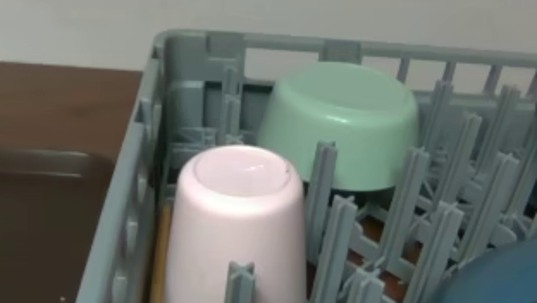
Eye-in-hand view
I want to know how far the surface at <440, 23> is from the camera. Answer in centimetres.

61.0 centimetres

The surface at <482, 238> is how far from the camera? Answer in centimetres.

35.9 centimetres

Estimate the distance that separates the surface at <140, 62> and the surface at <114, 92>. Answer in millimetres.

61 millimetres

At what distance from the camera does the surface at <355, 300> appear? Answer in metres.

0.235 metres

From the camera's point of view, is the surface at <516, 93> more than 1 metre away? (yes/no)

no

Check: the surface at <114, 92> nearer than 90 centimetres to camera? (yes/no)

yes

